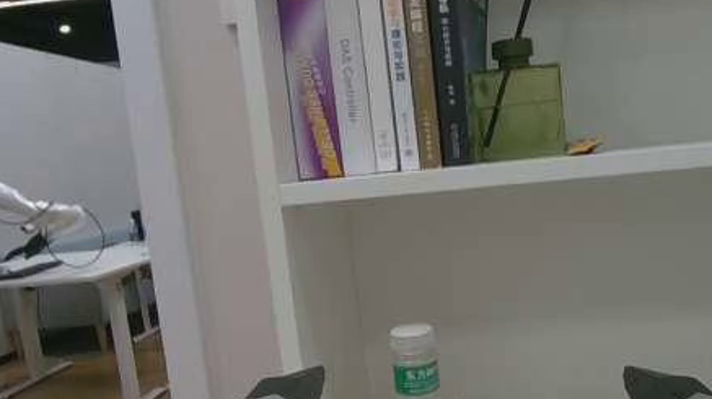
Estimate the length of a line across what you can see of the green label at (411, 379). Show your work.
Physical span: about 3.8 cm
Endpoints: (394, 381), (436, 377)
Apparent span = sqrt((436 - 394)^2 + (381 - 377)^2) = 42 px
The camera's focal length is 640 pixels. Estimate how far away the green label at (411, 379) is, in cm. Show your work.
Distance from the camera = focal length * physical span / apparent span = 640 * 3.8 / 42 = 57.9 cm
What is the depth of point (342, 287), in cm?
72.6
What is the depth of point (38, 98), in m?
4.582
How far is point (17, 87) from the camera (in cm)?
442.5
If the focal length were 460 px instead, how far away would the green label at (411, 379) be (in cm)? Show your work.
Distance from the camera = focal length * physical span / apparent span = 460 * 3.8 / 42 = 41.6 cm
